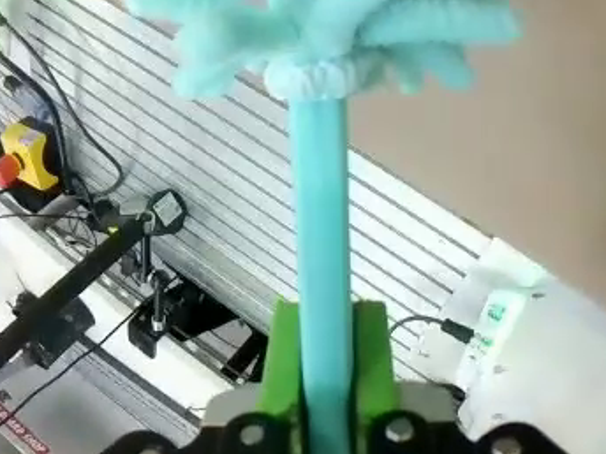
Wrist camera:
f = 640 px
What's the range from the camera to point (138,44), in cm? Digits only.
62.6
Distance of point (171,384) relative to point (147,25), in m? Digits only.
0.508
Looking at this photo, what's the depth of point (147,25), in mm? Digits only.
603
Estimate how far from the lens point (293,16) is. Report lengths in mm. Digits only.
97
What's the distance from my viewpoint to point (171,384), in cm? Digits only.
88.0
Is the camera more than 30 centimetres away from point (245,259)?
Yes
